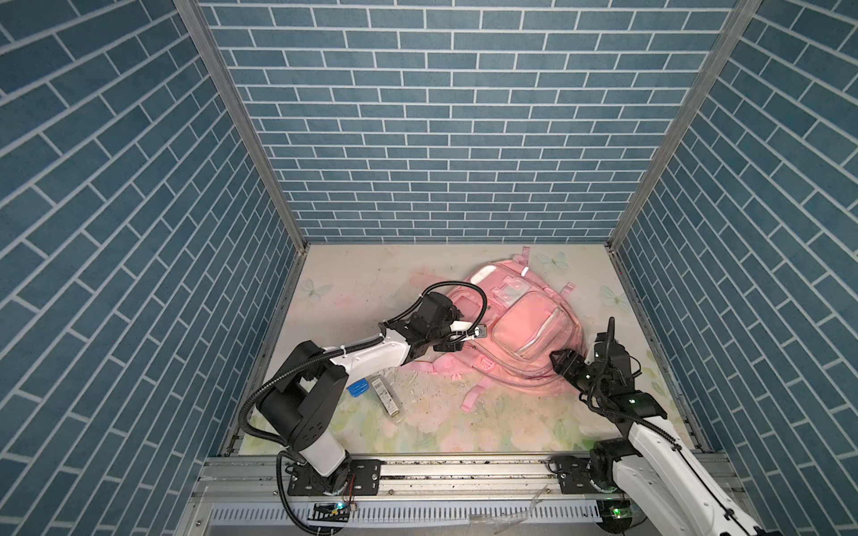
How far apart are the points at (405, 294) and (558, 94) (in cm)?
72.8
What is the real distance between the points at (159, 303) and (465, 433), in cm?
72.2
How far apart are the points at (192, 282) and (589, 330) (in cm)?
105.7
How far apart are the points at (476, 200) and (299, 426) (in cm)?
86.7
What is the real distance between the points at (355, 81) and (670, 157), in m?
0.915
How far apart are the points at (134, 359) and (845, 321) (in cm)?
123.1
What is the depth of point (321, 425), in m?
0.480
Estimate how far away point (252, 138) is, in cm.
92.5
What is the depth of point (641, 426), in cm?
55.5
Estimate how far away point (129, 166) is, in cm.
58.3
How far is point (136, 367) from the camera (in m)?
0.592
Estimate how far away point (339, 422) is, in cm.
83.5
